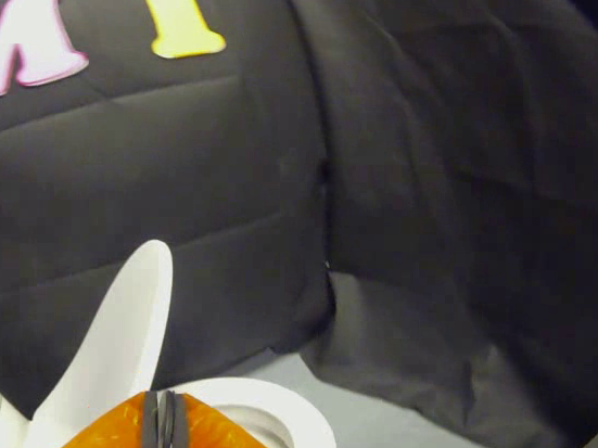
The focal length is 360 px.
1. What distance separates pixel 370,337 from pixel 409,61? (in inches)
Around 31.9 in.
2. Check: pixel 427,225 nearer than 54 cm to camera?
No.
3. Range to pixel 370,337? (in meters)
Around 0.967 m.
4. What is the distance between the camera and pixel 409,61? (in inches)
Around 27.1 in.
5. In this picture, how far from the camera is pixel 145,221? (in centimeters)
Around 67.9 cm.
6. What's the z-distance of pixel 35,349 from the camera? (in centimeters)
Around 59.2 cm.
